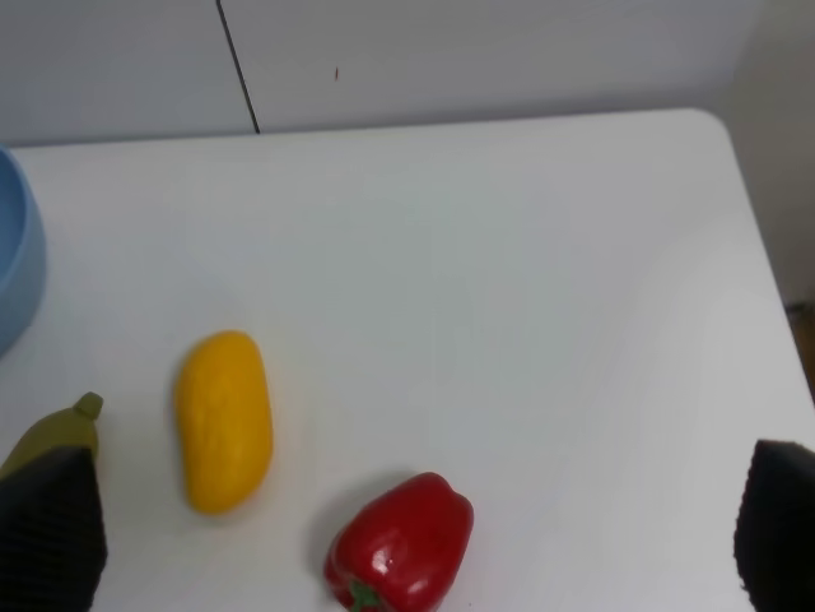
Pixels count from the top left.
**Question:** Is the mango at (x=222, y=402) most distant from the right or left edge of the photo?
**Answer:** Right

**Question:** In a left-to-right scan of the image, is the mango met after or before the midpoint?
**Answer:** Before

**Question:** If the green fruit at (x=66, y=427) were in the middle of the frame, which direction, left or right, would the camera turn to put the pepper at (x=395, y=560) there instead?
**Answer:** Right

**Question:** If I tell you to grab whichever is farther left in the image, which do you take, the pepper at (x=395, y=560) or the green fruit at (x=66, y=427)?
**Answer:** The green fruit

